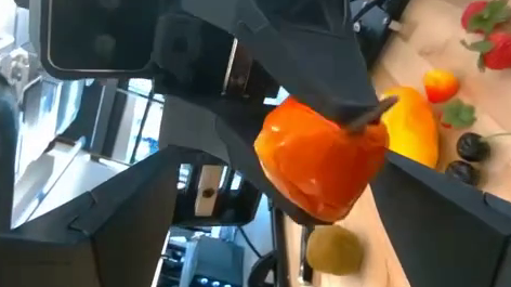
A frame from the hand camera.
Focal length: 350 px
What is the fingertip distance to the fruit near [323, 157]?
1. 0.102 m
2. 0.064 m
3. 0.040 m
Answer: 3.
